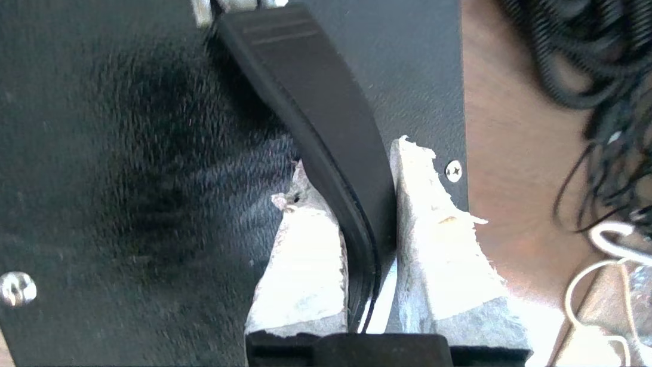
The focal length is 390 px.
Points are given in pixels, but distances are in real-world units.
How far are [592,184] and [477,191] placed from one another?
0.706 feet

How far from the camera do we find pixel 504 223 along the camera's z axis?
54.0 centimetres

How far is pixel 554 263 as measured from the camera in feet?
1.959

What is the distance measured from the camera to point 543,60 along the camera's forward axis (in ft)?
1.503

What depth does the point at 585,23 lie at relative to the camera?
17.90 inches

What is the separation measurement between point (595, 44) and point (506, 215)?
24.4cm

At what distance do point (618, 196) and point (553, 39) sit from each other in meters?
0.308

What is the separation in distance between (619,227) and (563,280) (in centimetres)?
11.7

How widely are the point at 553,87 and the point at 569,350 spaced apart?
460 mm

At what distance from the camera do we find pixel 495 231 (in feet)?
1.764

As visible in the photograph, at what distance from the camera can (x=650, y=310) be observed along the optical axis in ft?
2.259

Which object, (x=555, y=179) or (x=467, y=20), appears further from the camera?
(x=555, y=179)

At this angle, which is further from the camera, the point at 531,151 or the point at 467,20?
the point at 531,151

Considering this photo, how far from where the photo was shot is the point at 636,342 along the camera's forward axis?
2.312ft

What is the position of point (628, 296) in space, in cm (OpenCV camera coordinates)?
(52.8, 19.7, 65.8)

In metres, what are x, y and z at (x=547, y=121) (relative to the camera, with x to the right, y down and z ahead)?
(0.304, -0.086, 0.517)

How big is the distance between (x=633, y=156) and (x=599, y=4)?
27.6 centimetres

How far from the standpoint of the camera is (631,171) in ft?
1.933

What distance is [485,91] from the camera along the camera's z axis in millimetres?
470

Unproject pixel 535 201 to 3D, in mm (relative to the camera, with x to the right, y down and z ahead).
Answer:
(305, 26, 550)
